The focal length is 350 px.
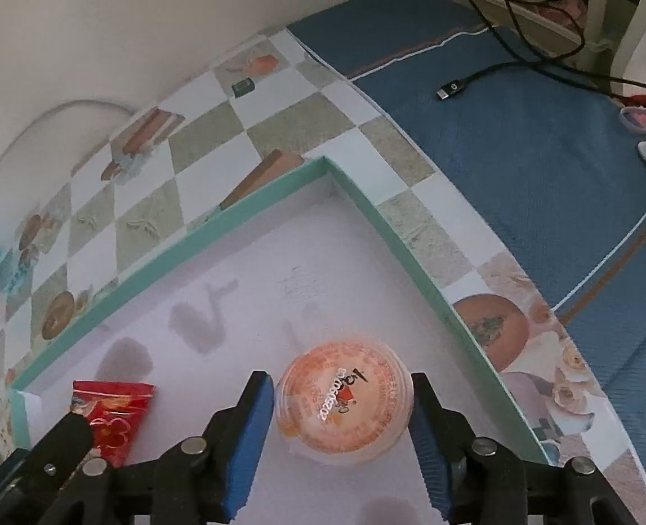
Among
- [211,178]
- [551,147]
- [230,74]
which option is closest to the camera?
[551,147]

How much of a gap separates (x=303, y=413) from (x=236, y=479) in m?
0.04

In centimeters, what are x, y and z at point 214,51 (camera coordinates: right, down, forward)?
(-12.6, -24.6, 33.4)

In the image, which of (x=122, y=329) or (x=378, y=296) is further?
(x=122, y=329)

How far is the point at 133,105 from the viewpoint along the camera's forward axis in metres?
0.33

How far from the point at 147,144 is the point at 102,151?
0.08m

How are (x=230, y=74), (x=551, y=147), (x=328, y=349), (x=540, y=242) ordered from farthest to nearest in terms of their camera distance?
(x=230, y=74) → (x=551, y=147) → (x=540, y=242) → (x=328, y=349)

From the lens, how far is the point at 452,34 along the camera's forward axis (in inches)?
10.28

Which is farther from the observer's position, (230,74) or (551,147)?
(230,74)

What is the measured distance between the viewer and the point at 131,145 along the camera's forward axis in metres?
0.30

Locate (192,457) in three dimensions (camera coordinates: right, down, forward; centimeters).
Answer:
(-3.2, 4.6, 6.9)

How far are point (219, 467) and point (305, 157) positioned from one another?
0.633ft

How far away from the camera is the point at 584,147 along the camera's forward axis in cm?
17.6

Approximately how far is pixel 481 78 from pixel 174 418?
0.32 meters

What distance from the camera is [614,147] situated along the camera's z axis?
0.17 meters

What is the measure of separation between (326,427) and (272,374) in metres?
0.06

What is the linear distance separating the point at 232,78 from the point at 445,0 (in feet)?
0.87

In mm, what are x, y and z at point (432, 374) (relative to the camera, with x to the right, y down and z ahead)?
(48, 49, 141)

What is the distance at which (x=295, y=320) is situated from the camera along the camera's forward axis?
0.17 metres

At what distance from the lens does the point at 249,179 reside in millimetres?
226

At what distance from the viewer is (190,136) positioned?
27.5cm

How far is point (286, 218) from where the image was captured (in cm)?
19.8

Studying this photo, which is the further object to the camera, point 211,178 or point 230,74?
point 230,74
